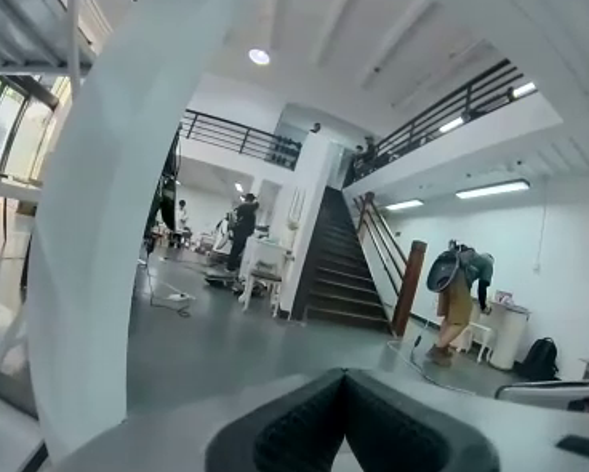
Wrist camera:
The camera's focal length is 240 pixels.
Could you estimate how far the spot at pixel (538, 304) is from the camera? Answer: Roughly 1916 millimeters
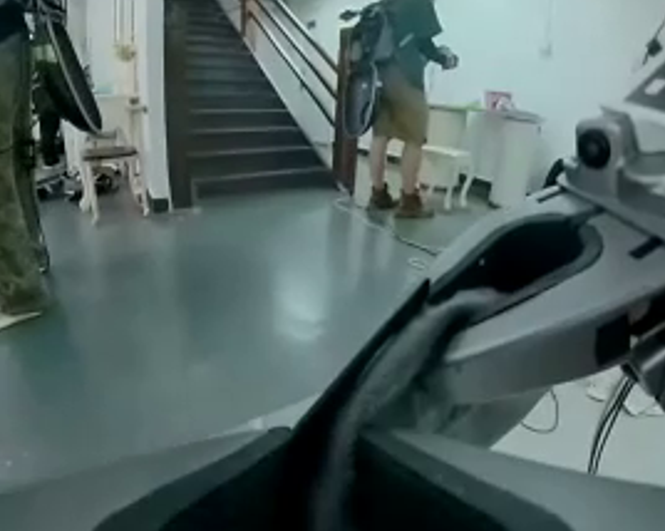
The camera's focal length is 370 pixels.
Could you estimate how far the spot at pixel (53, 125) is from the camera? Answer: Roughly 3175 millimeters
